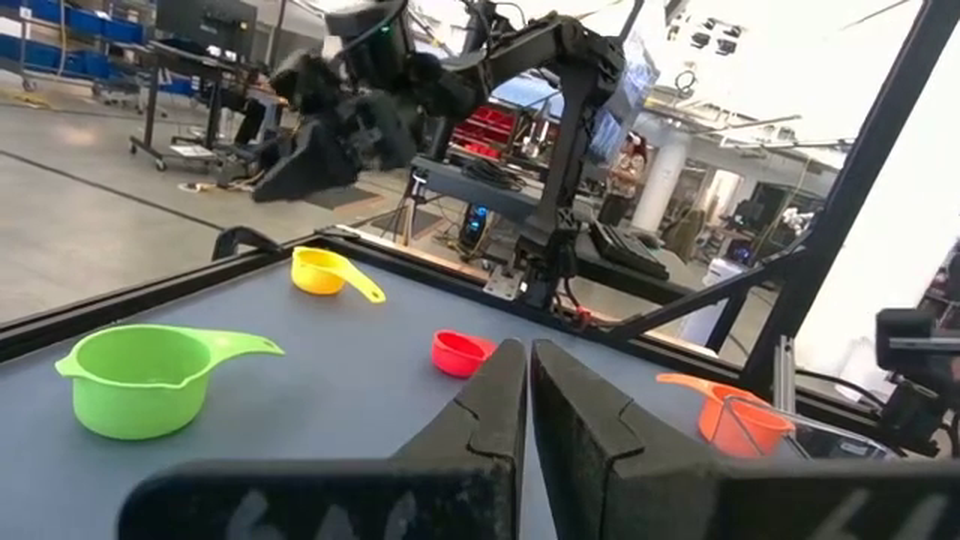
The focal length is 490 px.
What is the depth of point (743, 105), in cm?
405.3
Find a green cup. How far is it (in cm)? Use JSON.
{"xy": [138, 366], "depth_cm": 34.5}
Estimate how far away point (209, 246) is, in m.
2.970
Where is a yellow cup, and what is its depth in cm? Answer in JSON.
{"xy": [324, 270], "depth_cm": 60.6}
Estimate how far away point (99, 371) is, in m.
0.324
